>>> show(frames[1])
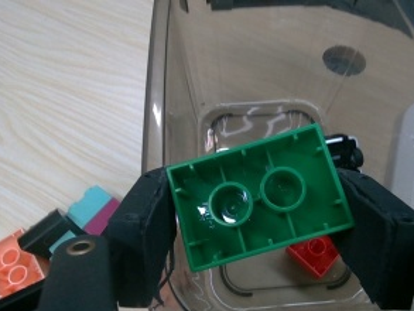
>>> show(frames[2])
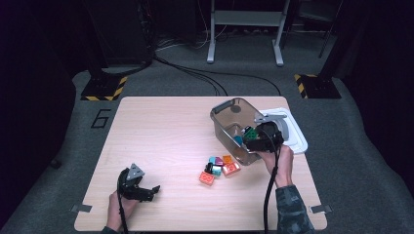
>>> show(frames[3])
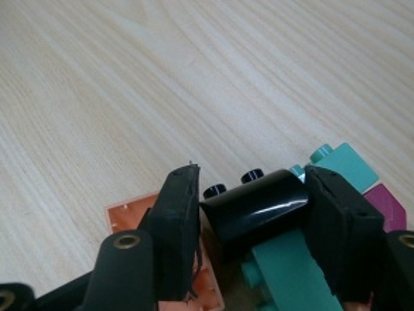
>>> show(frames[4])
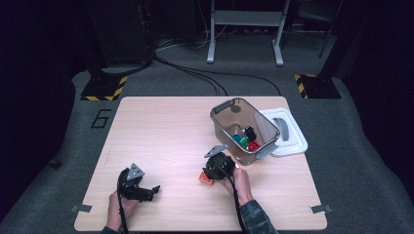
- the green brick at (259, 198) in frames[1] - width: 29 millimetres
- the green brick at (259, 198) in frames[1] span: 45 millimetres
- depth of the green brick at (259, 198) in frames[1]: 85 millimetres
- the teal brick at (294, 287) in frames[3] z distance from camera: 96 millimetres
